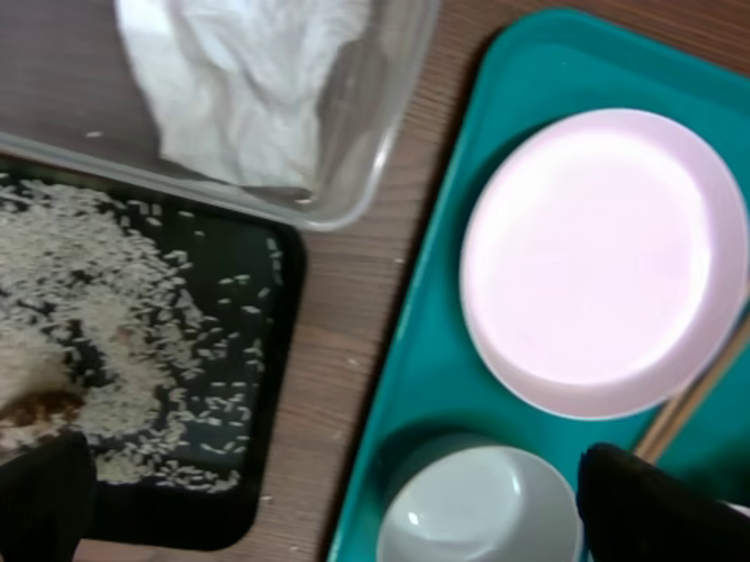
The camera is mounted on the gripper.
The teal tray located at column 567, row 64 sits 30.1 cm from the gripper's fingertips.
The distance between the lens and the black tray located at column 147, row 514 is 30.6 cm.
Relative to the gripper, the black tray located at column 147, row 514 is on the left.
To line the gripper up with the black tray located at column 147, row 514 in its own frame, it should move 11.6 cm left and 18.9 cm down.
